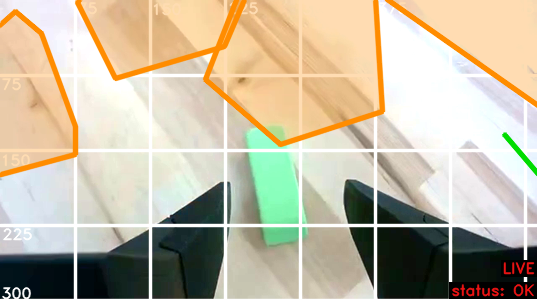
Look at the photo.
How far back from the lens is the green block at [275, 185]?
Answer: About 14.0 cm.
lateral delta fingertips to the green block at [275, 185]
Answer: Left: 0.6 cm.
